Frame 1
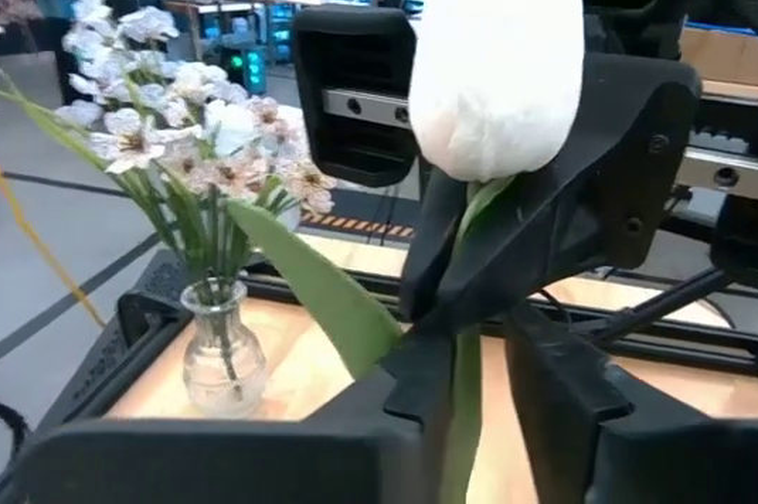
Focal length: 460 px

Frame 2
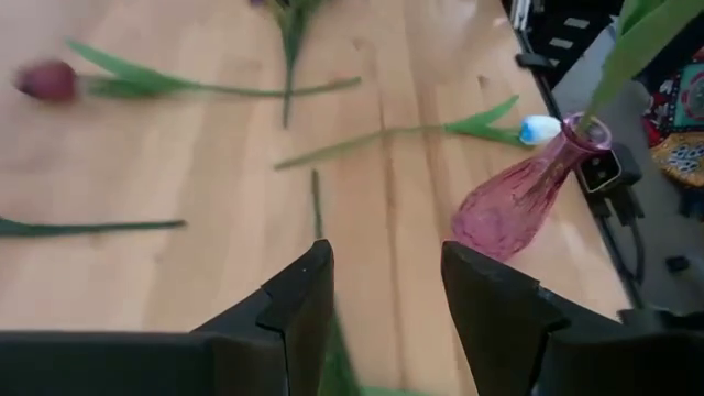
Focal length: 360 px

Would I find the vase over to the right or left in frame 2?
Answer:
Right
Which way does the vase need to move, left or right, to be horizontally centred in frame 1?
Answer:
Right
